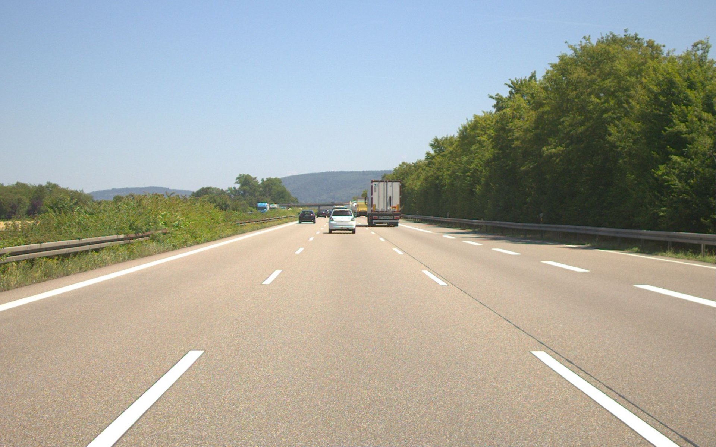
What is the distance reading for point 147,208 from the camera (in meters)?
45.1

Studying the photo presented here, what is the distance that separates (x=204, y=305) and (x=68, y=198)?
64.0ft

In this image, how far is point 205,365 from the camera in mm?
12467

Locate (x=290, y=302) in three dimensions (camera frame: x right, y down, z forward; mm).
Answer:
(-1055, 1348, 20782)

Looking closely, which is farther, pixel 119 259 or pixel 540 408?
pixel 119 259

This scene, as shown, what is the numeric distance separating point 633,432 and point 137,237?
32261 mm

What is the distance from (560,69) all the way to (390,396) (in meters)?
60.0

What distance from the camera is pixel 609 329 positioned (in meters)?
16.3

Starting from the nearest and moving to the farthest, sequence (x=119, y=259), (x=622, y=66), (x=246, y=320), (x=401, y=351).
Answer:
(x=401, y=351) → (x=246, y=320) → (x=119, y=259) → (x=622, y=66)

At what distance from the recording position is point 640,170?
167 feet

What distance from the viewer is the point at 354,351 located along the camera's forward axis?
13.8m

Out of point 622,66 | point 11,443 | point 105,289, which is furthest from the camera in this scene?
point 622,66

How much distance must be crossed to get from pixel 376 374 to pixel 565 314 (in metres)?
7.46

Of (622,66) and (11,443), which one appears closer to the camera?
(11,443)

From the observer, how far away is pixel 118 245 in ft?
119

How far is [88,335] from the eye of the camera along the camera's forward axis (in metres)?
15.3

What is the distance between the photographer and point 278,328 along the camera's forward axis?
16.1 m

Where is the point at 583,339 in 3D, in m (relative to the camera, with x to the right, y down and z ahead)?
(2.71, 1.42, 15.17)

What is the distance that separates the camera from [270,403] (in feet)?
32.9

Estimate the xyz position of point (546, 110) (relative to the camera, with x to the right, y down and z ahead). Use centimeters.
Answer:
(1005, -571, 6750)

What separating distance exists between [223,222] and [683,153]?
902 inches

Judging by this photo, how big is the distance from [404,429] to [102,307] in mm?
11362
